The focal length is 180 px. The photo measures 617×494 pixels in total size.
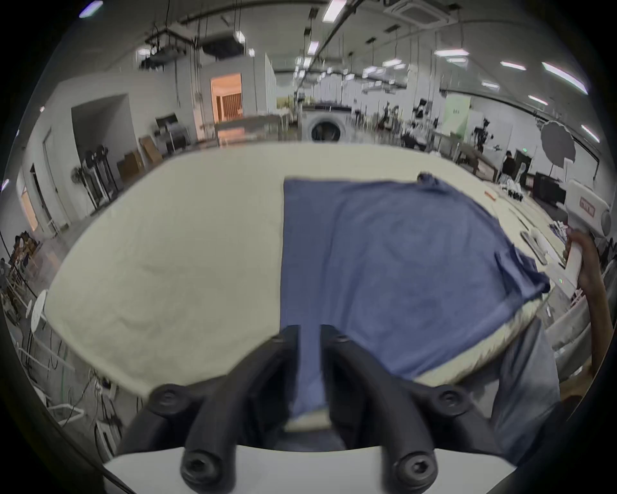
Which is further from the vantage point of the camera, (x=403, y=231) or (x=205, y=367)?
(x=403, y=231)

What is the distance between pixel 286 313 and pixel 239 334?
6.3cm

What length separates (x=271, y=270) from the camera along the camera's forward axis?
0.853 feet

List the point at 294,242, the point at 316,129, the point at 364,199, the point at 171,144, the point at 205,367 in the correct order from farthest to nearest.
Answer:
the point at 171,144, the point at 316,129, the point at 364,199, the point at 294,242, the point at 205,367

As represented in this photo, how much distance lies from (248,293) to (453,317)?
0.295m

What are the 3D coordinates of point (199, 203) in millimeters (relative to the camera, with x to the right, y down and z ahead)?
(-281, -113, 405)

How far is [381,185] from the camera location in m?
0.480

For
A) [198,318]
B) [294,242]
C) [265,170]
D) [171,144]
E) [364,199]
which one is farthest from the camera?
[171,144]

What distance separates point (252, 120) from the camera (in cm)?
156.7

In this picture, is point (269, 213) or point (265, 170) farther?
point (265, 170)

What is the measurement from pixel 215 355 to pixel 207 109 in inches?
299.16

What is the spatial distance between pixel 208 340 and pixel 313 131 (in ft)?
7.398

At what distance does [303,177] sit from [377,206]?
0.242 m

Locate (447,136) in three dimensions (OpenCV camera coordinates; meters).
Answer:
(3.735, -3.008, 3.367)

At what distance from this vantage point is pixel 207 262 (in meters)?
0.265

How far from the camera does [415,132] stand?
3807 mm

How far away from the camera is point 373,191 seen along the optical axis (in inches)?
17.77

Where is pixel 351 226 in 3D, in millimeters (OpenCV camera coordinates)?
(81, -41, 342)

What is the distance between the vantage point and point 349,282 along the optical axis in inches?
9.71

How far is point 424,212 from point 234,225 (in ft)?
1.458

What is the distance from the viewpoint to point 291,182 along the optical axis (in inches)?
18.55

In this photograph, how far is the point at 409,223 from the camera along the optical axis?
1.178ft

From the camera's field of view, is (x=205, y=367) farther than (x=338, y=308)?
No
